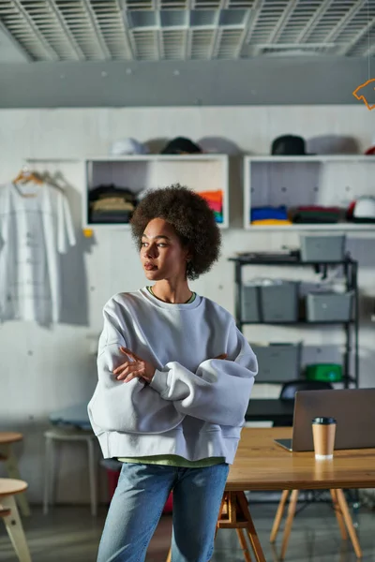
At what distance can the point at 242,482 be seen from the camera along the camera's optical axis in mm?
2525

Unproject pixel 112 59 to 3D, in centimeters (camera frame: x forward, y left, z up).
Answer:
(585, 55, 162)

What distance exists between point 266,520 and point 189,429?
3.27m

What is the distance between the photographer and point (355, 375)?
5547 mm

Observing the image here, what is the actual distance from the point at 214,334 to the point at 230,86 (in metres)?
4.02

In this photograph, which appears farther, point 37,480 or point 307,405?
point 37,480

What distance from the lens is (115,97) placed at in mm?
5832

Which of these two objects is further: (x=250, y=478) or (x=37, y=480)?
(x=37, y=480)

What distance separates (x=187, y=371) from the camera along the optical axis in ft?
6.56

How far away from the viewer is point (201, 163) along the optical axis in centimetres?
570

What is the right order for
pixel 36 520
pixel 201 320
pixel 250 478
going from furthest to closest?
pixel 36 520, pixel 250 478, pixel 201 320

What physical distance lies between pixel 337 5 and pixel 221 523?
132 inches

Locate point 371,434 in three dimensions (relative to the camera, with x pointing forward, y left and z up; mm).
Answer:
(3150, -726, -604)

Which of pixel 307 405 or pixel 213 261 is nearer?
pixel 213 261

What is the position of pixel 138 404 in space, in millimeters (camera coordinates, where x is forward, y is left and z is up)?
(1978, 122, -305)

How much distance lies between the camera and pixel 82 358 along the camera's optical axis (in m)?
5.75

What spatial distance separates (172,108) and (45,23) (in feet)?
3.47

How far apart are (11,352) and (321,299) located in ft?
7.32

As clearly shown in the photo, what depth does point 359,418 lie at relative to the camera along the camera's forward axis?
122 inches

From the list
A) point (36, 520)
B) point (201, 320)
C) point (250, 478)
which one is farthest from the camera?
point (36, 520)

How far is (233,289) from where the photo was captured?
5723 millimetres

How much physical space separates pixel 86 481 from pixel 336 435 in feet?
9.88

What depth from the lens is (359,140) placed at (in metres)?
5.76
